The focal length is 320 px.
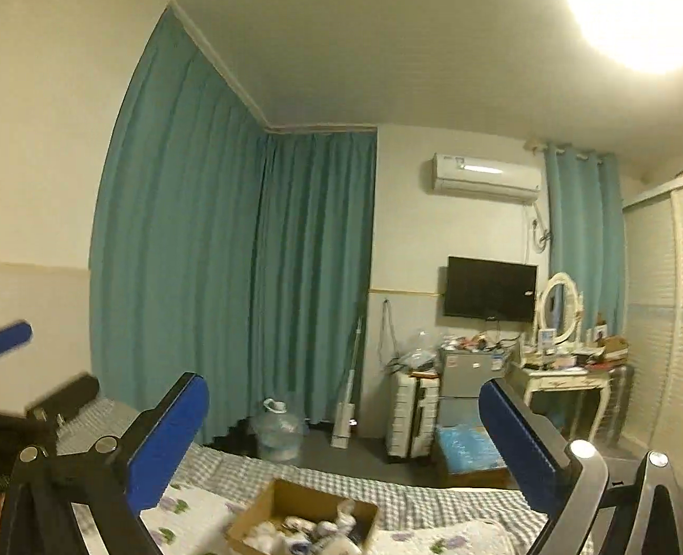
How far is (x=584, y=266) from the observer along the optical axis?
2090mm

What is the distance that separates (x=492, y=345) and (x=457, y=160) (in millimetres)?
1374

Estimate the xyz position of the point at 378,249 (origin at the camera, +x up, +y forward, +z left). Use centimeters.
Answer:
(21.5, 244.0, -27.8)

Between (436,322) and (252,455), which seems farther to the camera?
(436,322)

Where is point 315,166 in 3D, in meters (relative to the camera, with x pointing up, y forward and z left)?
(0.916, 2.569, 0.218)

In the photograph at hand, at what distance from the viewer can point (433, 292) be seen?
2.333 metres

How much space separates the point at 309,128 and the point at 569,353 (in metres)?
2.779

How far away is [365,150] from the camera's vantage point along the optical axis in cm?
252.5

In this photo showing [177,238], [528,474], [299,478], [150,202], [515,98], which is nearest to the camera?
[528,474]

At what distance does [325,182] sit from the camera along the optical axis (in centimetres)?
255.7

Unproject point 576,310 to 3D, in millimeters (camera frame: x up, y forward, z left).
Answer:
(-254, 2060, -1845)

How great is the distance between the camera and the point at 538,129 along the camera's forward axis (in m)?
2.072

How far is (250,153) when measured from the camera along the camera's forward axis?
230.7cm

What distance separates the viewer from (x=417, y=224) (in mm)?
2393

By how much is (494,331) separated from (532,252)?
703mm

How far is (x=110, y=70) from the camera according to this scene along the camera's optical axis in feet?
2.642

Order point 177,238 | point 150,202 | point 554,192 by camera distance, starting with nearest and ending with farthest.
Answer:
1. point 150,202
2. point 177,238
3. point 554,192

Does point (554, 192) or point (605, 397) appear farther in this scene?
point (554, 192)

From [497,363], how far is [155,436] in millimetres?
2177

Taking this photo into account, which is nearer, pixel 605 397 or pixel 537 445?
pixel 537 445

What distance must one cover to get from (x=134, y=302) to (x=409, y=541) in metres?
1.367

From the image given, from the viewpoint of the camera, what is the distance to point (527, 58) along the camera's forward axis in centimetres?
130.7

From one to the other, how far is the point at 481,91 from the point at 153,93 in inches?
77.36
